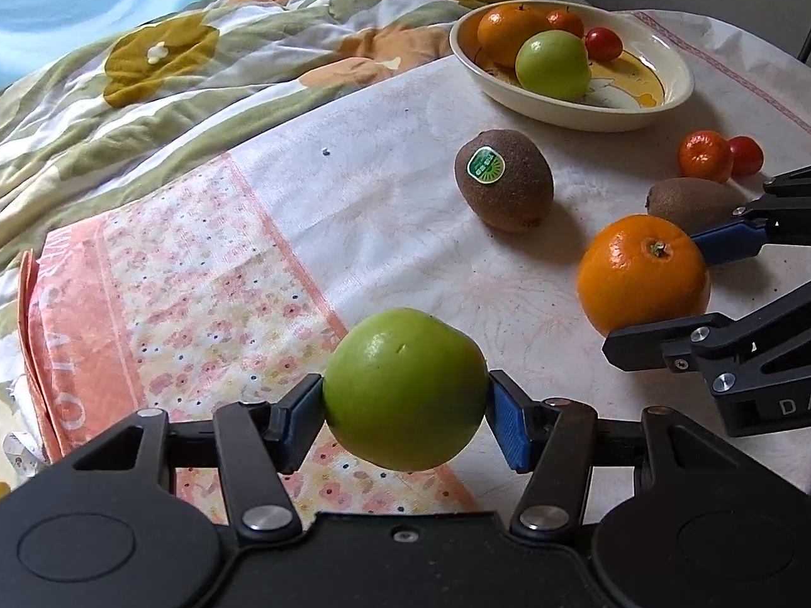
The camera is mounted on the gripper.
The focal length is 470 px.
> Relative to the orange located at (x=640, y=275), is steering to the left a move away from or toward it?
away from
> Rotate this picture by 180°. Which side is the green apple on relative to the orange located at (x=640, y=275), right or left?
right
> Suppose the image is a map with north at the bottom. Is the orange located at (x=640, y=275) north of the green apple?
no
